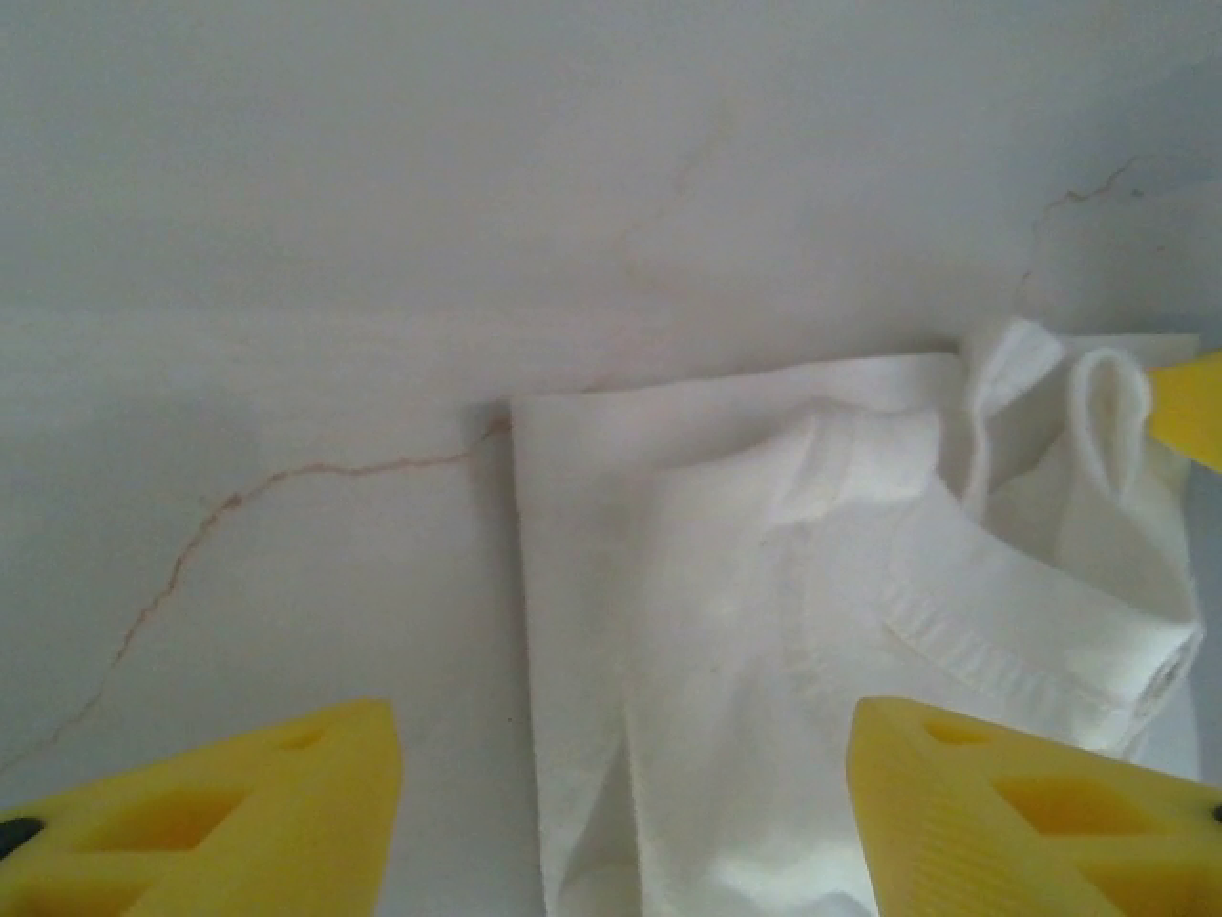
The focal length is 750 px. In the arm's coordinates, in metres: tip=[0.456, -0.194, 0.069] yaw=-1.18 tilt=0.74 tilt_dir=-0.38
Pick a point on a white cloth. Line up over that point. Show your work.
White cloth: pixel (757, 554)
Spot straight below the gripper: (485, 670)
Offset right in the picture ~ 0.043 m
Offset up in the picture ~ 0.019 m
Picture right, in the arm's axes = (cos(yaw), sin(yaw)) = (cos(-1.18), sin(-1.18)) = (0.381, -0.925)
Picture up, in the arm's axes = (-sin(yaw), cos(yaw)) = (0.925, 0.381)
Move = offset right * picture right + offset up * picture up = 0.043 * (0.381, -0.925) + 0.019 * (0.925, 0.381) = (0.034, -0.033) m
Target = tip + move = (0.456, -0.194) + (0.034, -0.033) = (0.490, -0.227) m
Distance to move = sqrt(0.034**2 + (-0.033)**2) = 0.047 m
Lined up to begin with (within 0.02 m)? 0.047 >= 0.02, so no
